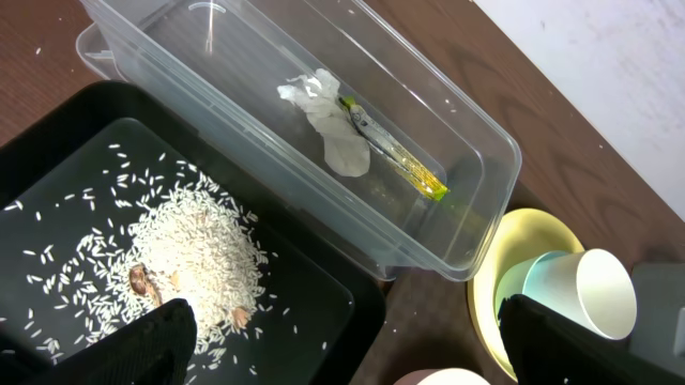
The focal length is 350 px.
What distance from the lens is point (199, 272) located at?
0.858 ft

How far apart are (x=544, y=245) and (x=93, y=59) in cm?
46.8

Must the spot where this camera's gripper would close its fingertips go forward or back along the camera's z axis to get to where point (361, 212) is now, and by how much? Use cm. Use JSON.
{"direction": "forward", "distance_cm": 12.9}

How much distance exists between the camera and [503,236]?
372 mm

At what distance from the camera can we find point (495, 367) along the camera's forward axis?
0.345m

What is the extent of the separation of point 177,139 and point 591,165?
523 mm

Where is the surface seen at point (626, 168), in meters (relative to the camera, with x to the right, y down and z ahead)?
(0.422, -0.038, 0.515)

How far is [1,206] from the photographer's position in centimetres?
22.7

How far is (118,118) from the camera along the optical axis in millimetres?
265

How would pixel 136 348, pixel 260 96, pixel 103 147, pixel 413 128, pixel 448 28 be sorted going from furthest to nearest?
pixel 448 28 > pixel 413 128 > pixel 260 96 > pixel 103 147 > pixel 136 348

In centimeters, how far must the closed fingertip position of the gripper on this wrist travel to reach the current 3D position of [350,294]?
21.9

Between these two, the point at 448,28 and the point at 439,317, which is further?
the point at 448,28

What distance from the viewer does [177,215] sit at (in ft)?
0.870

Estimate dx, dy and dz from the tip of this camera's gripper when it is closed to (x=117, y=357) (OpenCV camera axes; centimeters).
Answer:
(-4.3, -0.2, -2.9)

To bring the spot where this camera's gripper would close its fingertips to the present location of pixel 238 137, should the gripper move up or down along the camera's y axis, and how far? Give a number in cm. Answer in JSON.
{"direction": "up", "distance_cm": 7.1}

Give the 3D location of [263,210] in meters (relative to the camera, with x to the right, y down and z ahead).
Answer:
(-0.067, 0.014, 0.289)

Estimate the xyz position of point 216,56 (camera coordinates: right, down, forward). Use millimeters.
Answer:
(-114, -123, 308)

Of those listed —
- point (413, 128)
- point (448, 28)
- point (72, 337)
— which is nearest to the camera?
point (72, 337)

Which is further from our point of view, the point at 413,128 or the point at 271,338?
the point at 413,128

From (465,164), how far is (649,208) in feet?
1.289

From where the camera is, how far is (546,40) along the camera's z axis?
0.454 meters

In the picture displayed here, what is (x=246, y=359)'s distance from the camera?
10.37 inches

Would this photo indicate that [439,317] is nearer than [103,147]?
No

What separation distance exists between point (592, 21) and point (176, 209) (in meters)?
0.501

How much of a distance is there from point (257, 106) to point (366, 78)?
10.7 cm

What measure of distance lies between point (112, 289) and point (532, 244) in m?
0.400

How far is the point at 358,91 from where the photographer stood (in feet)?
1.148
